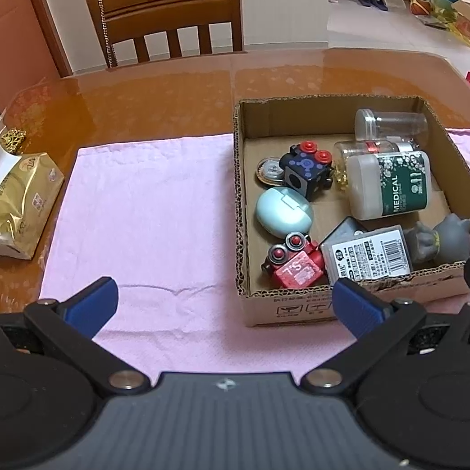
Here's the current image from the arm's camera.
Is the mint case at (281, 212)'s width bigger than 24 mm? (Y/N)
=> Y.
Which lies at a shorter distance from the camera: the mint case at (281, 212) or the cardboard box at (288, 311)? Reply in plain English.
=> The cardboard box sits closer.
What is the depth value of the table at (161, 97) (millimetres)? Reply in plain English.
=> Maybe 535 mm.
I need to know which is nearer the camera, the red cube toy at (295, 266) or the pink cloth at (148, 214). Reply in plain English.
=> That would be the red cube toy.
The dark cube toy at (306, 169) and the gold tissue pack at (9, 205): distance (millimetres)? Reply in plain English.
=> I get 342 mm.
